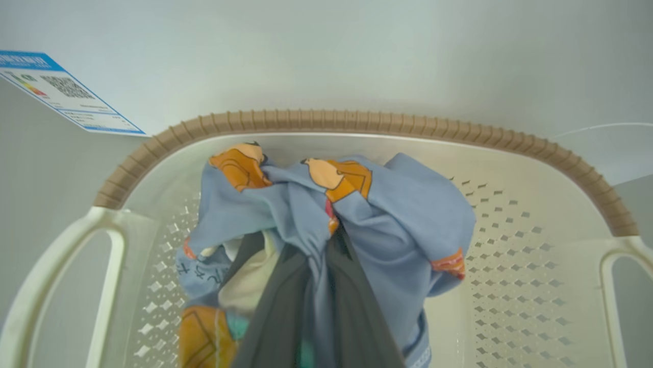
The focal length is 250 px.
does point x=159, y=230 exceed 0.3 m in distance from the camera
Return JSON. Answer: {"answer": false}
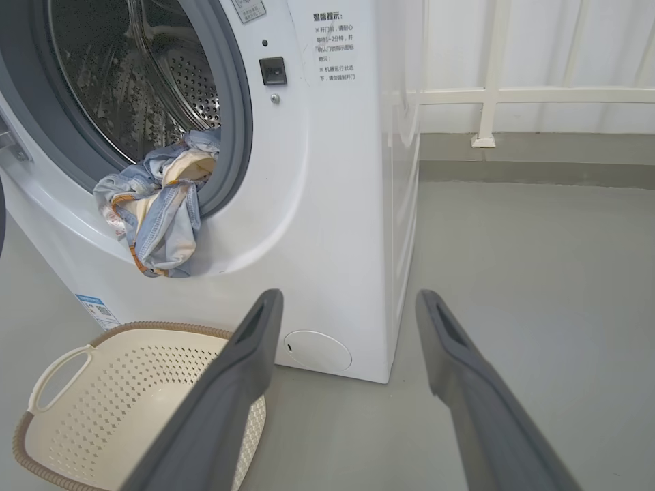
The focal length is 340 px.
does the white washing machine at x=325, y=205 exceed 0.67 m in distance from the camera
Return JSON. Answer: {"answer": false}
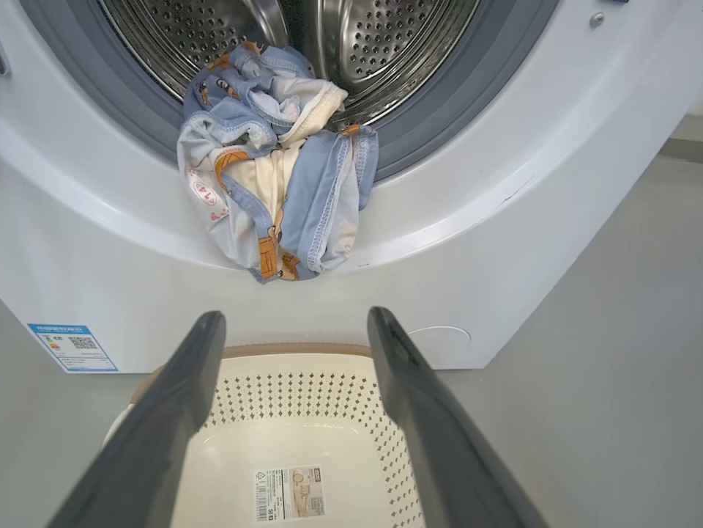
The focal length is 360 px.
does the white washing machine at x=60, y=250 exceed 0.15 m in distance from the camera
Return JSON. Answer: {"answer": true}
